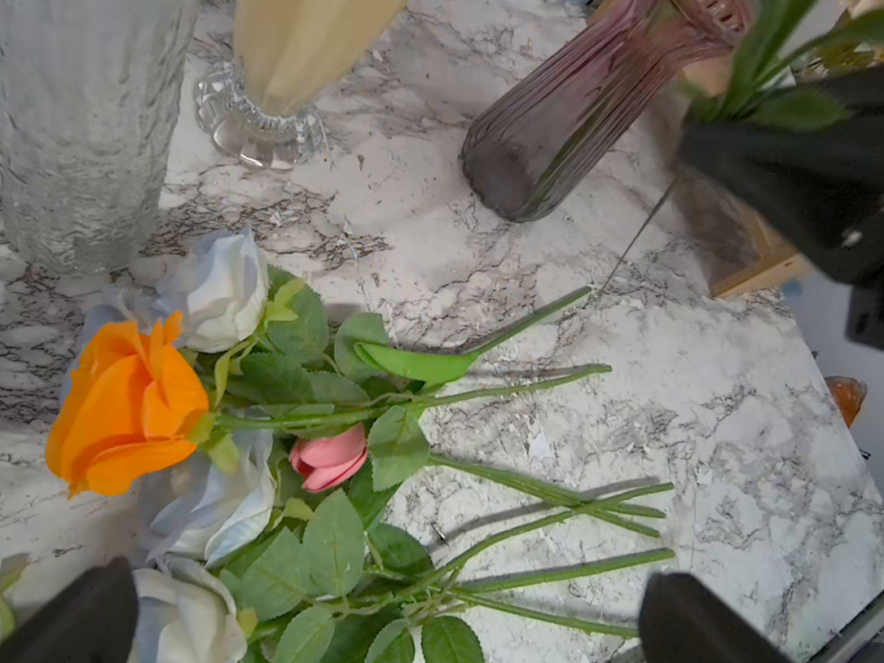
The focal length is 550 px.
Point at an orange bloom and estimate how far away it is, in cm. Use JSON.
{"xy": [137, 403], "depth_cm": 17.8}
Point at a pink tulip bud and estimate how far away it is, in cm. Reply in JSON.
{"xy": [327, 461], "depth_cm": 25.8}
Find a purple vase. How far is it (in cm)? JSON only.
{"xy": [550, 128], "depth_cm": 40.0}
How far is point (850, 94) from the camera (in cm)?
15.8
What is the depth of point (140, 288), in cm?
31.8
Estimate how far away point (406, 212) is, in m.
0.44
